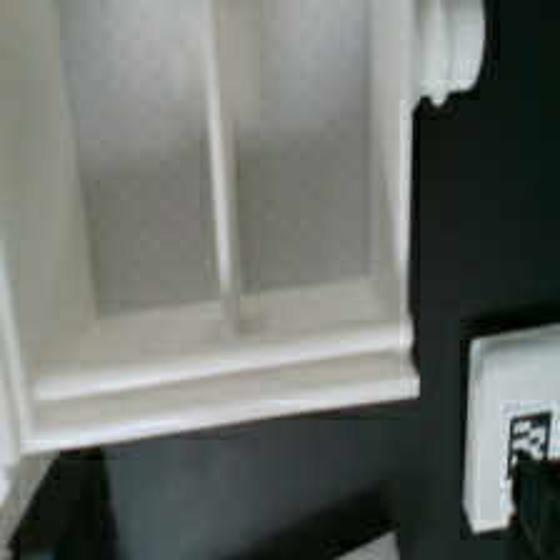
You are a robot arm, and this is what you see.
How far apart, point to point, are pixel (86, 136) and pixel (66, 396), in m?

0.065 meters

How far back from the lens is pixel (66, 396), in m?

0.129 meters

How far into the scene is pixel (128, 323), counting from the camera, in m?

0.175 meters

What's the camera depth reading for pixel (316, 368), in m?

0.131 meters

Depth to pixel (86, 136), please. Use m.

0.163 meters

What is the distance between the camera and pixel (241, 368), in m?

0.130 meters

